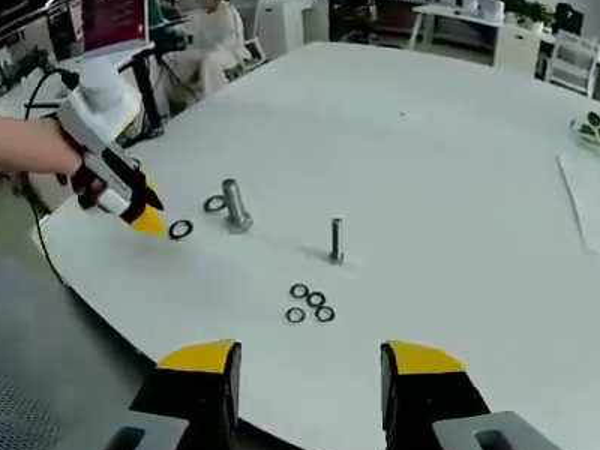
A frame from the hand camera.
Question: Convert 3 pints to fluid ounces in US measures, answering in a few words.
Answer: 48 US fluid ounces

Question: If you measured straight from the stud at column 237, row 207 to the surface at column 171, row 266 with a ruler, what would you get, in metres? A rough figure will do. Answer in a sentence.
Answer: The stud at column 237, row 207 and the surface at column 171, row 266 sit about 0.11 m from each other.

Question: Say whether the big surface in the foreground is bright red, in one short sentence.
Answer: No, the big surface is white.

Question: Estimate the camera's range to the stud at column 237, row 207. In metres, please. A rough figure will do. Answer in a sentence.
Answer: The camera sees the stud at column 237, row 207 at a depth of 0.38 m.

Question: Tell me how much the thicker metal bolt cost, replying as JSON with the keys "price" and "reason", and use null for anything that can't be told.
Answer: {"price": null, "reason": "The photo doesn't show what the bolt cost."}

Question: From the camera, how far is the surface at column 171, row 266, in metres? A rough figure will do. Answer in a sentence.
Answer: The estimated depth of the surface at column 171, row 266 from the camera is 0.36 m.

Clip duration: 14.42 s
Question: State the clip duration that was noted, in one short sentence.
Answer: The clip duration is 14.42 s.

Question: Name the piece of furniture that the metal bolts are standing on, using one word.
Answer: Table

